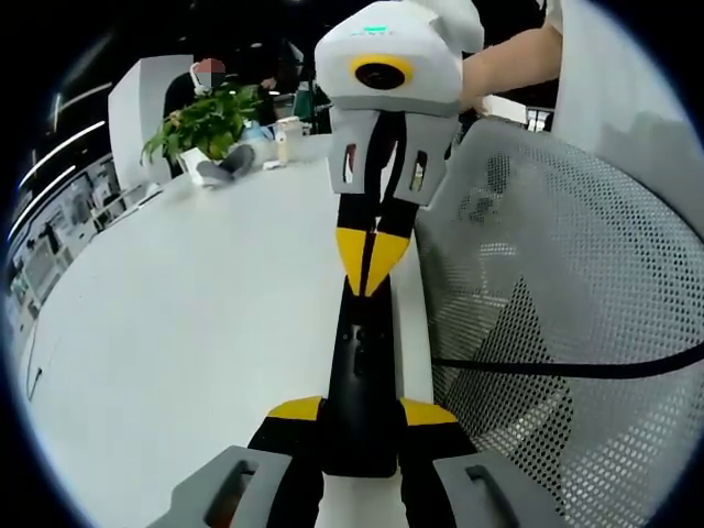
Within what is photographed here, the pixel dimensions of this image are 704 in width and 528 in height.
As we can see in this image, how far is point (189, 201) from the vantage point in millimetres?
429

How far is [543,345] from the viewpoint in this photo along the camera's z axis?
0.130 m

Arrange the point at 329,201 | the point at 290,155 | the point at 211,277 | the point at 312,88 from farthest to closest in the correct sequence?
the point at 312,88, the point at 290,155, the point at 329,201, the point at 211,277

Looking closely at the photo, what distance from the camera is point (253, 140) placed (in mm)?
532

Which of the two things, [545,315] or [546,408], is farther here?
[545,315]

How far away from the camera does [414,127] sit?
0.113 metres

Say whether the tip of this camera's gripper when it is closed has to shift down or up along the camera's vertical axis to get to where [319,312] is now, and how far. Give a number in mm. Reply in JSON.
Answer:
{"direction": "up", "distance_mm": 29}

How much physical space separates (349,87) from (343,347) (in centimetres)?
15.3

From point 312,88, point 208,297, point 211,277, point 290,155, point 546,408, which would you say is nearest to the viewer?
point 546,408

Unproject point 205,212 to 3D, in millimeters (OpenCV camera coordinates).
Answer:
(-306, -140, 354)

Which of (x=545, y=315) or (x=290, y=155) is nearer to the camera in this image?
(x=545, y=315)

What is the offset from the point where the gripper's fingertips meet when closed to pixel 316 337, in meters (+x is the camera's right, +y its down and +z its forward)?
(-0.032, -0.013, 0.038)

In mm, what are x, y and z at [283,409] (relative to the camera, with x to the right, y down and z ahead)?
(-35, 53, 85)

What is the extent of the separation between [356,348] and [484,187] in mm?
196

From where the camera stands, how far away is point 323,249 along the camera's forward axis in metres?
0.245

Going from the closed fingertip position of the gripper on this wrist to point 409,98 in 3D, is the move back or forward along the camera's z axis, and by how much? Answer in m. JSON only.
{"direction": "back", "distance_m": 0.032}

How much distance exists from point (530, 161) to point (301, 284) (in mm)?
243

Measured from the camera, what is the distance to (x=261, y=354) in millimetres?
149

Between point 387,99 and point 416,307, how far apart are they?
14.8cm

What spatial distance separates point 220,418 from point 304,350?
78mm

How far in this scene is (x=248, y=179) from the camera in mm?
497

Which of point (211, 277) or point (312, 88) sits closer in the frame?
point (211, 277)

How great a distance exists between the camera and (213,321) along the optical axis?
169mm

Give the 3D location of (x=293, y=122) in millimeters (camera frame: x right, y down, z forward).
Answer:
(-193, -440, 493)

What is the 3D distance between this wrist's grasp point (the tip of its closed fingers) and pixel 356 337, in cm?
2.5

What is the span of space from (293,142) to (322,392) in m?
0.625

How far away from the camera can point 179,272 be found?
0.221 metres
